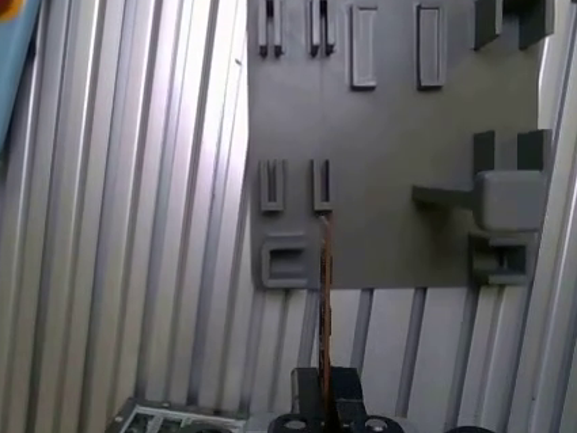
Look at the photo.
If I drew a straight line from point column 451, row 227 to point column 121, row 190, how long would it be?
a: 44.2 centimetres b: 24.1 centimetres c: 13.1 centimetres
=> b
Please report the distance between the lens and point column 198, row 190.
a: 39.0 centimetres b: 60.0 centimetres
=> a
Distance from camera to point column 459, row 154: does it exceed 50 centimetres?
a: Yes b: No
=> b
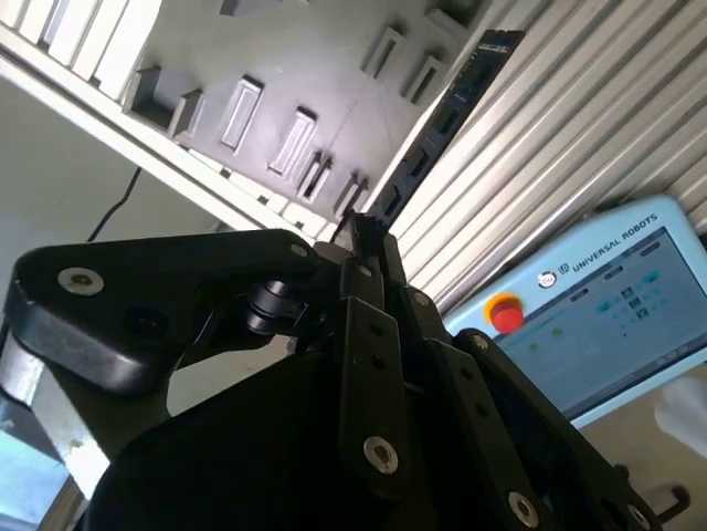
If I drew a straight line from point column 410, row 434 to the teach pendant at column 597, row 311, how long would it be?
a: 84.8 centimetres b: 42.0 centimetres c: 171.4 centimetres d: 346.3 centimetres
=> b
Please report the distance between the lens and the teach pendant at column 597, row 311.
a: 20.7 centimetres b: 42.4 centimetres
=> b
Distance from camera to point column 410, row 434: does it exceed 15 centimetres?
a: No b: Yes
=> a
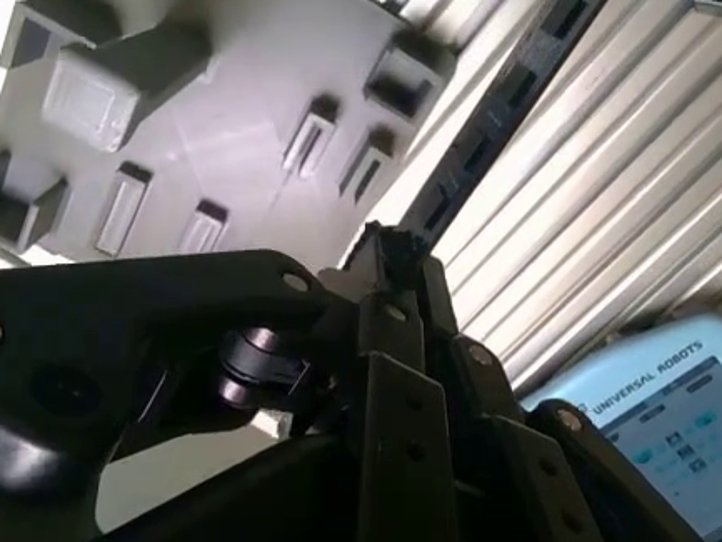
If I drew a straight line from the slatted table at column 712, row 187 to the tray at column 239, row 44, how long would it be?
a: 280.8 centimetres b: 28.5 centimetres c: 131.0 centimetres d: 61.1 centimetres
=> b
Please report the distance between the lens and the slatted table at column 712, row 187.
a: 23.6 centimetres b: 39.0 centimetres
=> b
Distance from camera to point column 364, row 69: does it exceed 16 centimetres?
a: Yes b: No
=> a
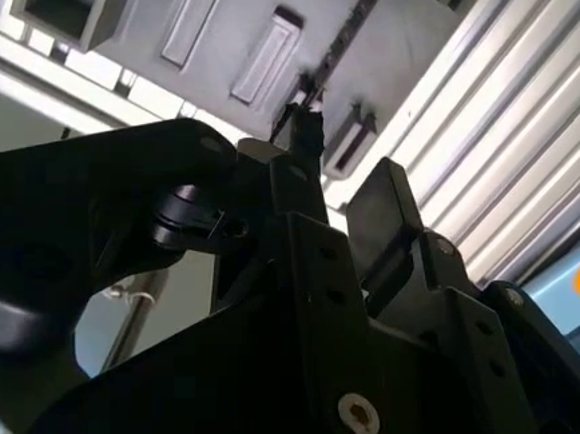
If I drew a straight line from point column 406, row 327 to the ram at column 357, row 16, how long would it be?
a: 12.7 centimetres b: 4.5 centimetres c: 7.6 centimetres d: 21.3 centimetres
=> d
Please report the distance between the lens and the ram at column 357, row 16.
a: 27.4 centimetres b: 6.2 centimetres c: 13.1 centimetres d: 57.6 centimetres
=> a
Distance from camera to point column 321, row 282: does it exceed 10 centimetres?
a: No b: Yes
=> a
